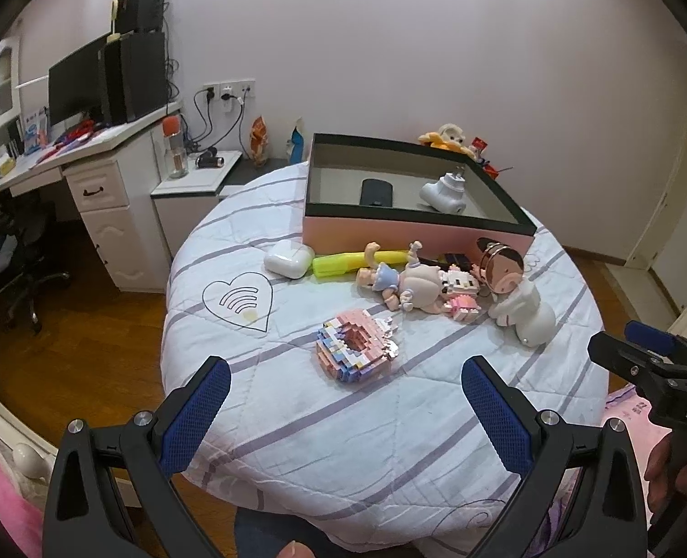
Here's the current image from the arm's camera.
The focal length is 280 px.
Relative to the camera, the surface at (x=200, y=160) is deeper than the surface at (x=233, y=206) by 65.4 centimeters.
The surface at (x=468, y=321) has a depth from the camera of 24.7 centimeters.
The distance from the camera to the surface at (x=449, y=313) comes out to 25.5 centimeters.
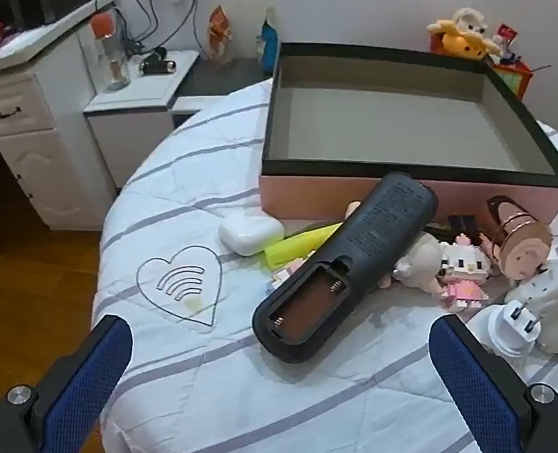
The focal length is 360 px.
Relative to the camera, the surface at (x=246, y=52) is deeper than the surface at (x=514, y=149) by 86.6 centimeters.
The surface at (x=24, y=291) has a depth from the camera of 105.9 centimeters.
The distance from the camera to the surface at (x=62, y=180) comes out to 101.7 centimeters.
